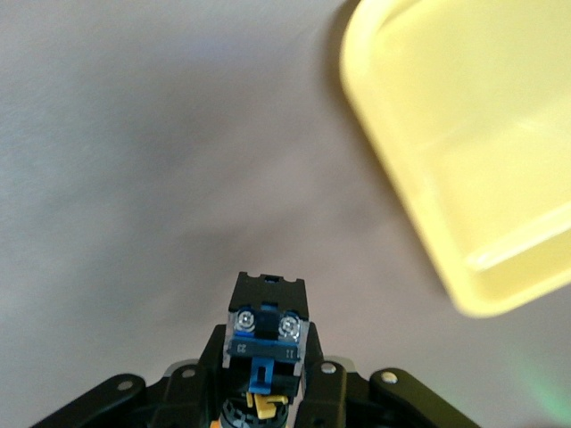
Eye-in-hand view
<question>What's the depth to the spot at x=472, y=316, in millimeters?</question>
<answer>About 322 mm</answer>
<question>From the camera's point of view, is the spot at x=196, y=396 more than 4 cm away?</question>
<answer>Yes</answer>
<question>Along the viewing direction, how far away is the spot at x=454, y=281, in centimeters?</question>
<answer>About 25.6 cm</answer>
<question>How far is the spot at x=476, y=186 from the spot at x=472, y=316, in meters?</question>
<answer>About 0.143 m</answer>
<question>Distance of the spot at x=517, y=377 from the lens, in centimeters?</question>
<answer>About 39.0 cm</answer>
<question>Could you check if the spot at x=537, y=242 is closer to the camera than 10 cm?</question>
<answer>No</answer>
